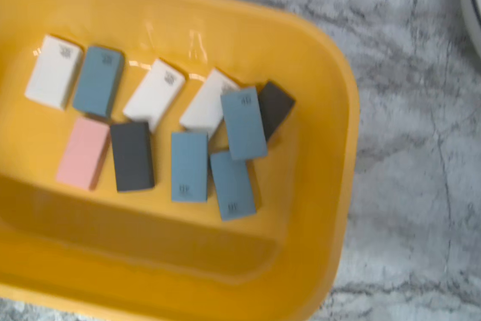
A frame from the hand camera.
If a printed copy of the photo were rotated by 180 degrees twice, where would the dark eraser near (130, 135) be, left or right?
Left
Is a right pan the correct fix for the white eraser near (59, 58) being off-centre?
No
